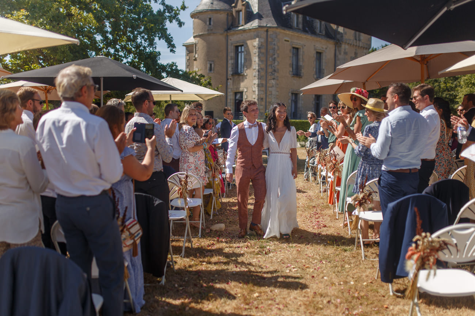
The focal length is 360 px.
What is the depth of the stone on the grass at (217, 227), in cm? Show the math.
Edge pixels: (210, 227), (225, 227)
Actual size ≈ 25.0 cm
Apparent size = 225 - 210 = 15 px
Depth = focal length * actual size / apparent size = 360 * 25.0 / 15 = 600.0 cm
